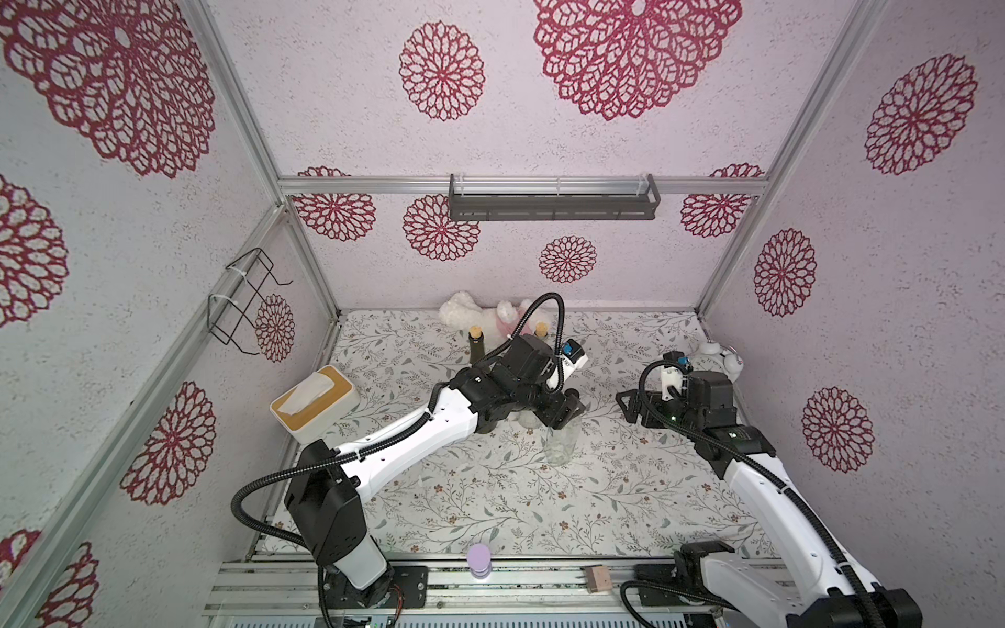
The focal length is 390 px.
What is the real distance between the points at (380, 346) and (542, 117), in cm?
73.3
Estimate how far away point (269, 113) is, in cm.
83.3
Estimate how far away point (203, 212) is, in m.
0.735
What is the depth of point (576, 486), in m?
0.885
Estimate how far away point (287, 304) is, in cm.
102.6
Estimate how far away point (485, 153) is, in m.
0.903
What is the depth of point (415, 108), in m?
0.831
